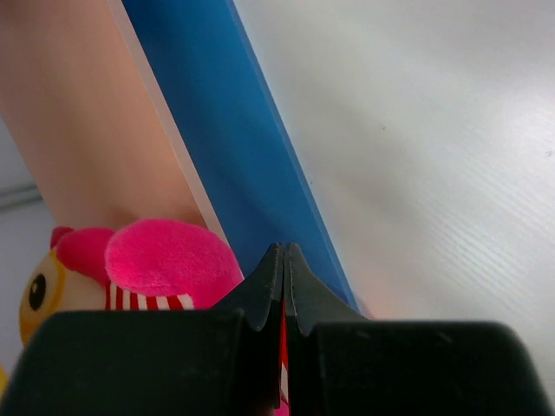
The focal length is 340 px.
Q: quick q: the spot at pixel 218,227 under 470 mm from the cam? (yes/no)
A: yes
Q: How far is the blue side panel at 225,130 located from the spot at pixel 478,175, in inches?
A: about 9.3 in
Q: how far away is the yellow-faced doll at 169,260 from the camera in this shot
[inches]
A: about 7.0 in
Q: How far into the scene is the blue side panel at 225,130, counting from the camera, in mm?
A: about 353 mm
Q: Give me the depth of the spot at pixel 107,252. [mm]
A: about 165 mm
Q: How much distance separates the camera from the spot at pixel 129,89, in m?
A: about 0.214 m
